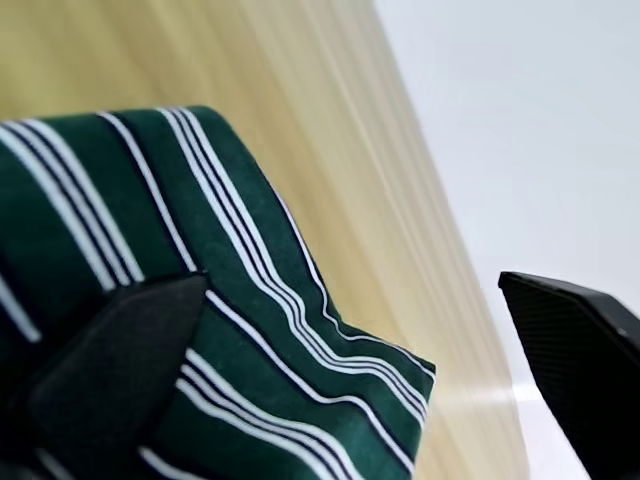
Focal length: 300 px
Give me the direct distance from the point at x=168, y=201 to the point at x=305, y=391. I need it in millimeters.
About 96 millimeters.
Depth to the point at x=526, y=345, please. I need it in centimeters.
8.4 centimeters from the camera.
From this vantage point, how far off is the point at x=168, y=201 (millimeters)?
102 millimeters or so.
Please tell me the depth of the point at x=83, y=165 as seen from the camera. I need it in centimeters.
Roughly 8.3 centimeters from the viewpoint.
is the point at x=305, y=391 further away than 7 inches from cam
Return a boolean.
False
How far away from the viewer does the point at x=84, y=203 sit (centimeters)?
Somewhere near 8.3 centimeters.
